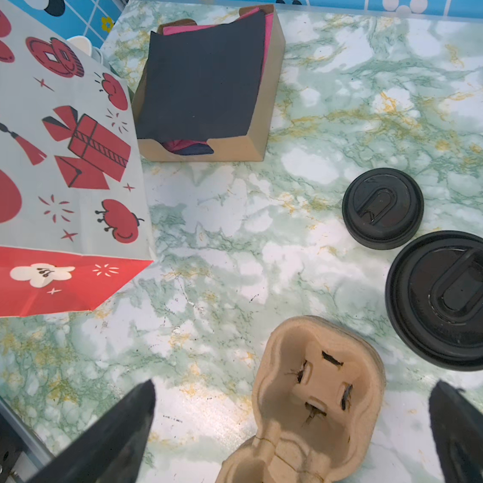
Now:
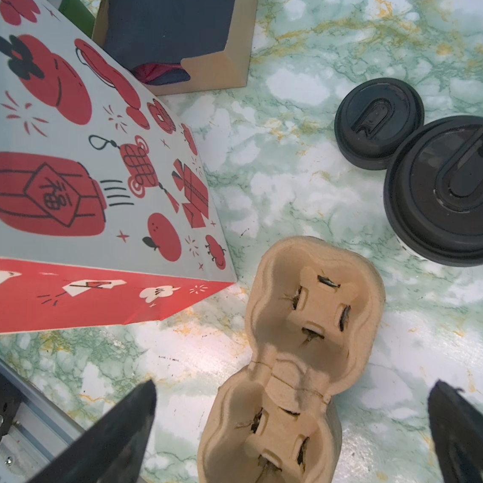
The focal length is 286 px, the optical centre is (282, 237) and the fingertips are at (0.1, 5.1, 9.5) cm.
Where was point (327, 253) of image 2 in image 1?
[332, 337]
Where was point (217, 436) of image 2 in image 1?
out of view
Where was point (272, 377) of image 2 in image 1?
[275, 456]
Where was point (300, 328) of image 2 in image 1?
[303, 402]
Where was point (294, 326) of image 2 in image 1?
[298, 400]
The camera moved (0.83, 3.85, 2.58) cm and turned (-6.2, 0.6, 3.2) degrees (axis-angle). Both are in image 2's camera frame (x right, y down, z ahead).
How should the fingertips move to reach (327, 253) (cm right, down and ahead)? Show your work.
In image 1: (332, 337)
Lens distortion: small, but non-square pixels can throw off triangulation
Depth ~ 22.4 cm
Right of the camera = (x - centre x) * depth / focal length = (327 - 282) * 22.4 / 286 = 3.5 cm
Down from the camera = (y - centre y) * depth / focal length = (253 - 237) * 22.4 / 286 = 1.3 cm
Offset = (right, down, depth) - fingertips = (3.5, 1.3, 22.4) - (0.1, 5.1, 9.5) = (3.4, -3.8, 12.9) cm
Between the fingers? no
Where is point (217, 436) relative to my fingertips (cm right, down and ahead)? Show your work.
In image 1: out of view, so can't triangulate
Depth ~ 22.7 cm
Right of the camera ~ -5.3 cm
Down from the camera ~ 14.8 cm
Offset = (right, down, depth) - fingertips = (-5.3, 14.8, 22.7) - (0.1, 5.1, 9.5) = (-5.4, 9.7, 13.2) cm
Between the fingers? no
